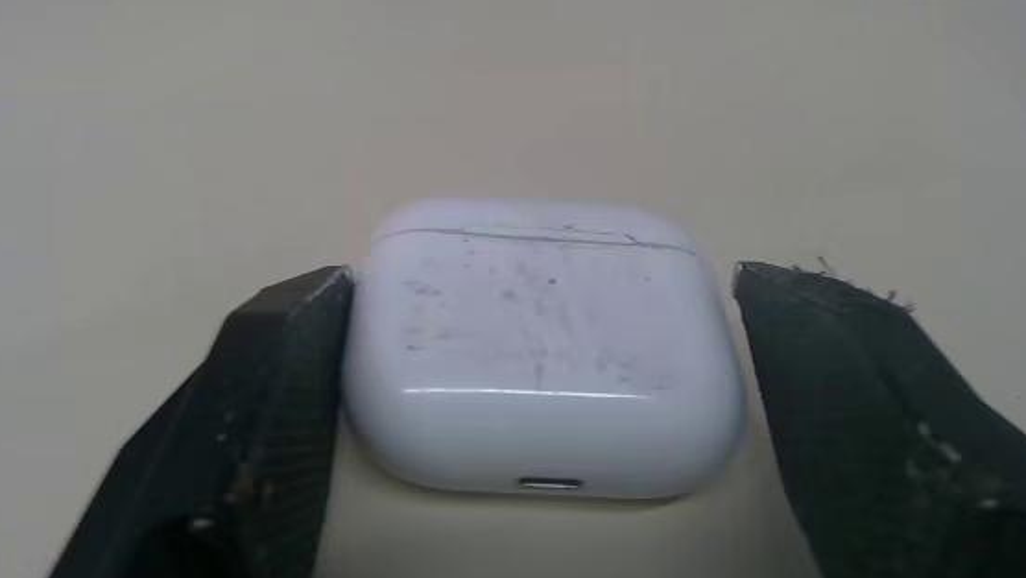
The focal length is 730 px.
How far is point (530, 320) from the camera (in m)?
0.092
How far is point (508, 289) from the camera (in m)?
0.095
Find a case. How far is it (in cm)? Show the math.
Pixel: (541, 348)
Endpoints: (349, 340), (734, 356)
Apparent span = sqrt((734 - 349)^2 + (356 - 340)^2) = 385 px
Physical span: about 4.9 cm
Depth = focal length * physical span / apparent span = 730 * 4.9 / 385 = 9.3 cm
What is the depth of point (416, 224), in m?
0.102
